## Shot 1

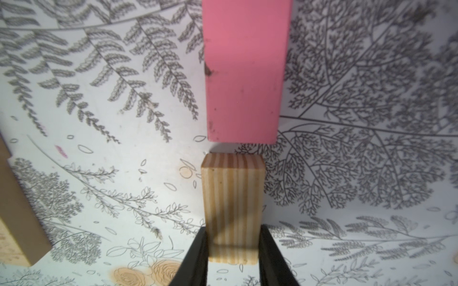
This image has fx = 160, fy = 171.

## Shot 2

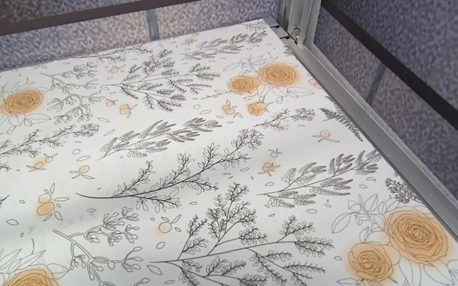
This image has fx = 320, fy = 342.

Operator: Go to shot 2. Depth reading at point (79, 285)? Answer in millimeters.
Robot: 185
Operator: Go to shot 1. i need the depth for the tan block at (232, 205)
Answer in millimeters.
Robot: 80
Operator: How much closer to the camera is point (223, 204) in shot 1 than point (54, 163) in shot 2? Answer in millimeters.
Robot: 177
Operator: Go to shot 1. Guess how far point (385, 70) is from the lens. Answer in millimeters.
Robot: 68
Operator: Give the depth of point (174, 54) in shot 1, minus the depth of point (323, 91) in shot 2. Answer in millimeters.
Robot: -263
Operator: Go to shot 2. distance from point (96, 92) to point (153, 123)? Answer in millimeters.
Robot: 80
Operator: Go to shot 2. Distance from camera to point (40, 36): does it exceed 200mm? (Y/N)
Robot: Y
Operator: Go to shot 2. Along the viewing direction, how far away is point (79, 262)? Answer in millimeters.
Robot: 196
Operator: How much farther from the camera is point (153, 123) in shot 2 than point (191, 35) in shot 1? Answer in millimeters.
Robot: 228
